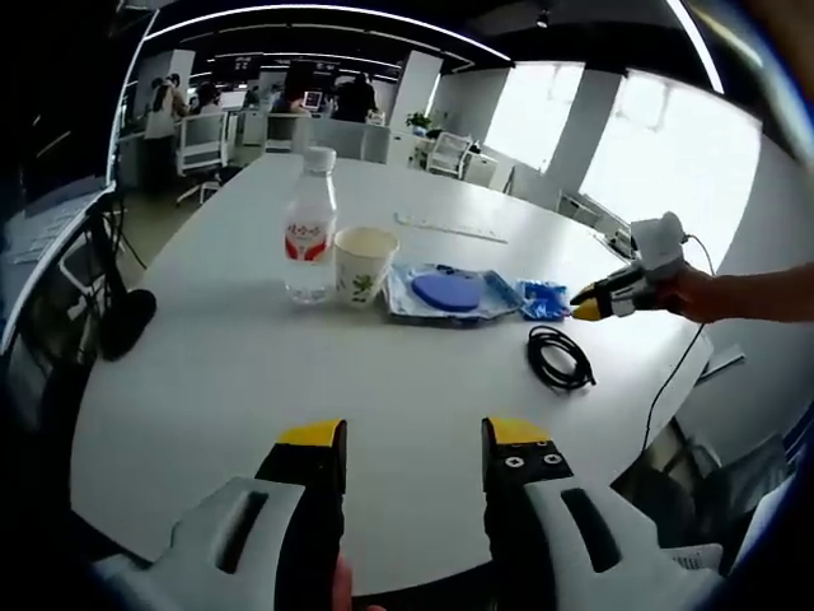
Which one is less deep in the scene, the paper cup or the blue packet at pixel (547, 302)? Reply in plain English.
Pretty sure it's the paper cup.
How long is the paper cup from one end to the other? Reply in plain English.
Looks like 90 millimetres.
Before the grasp: does the paper cup fit within a 100 millimetres grip aperture?
Yes.
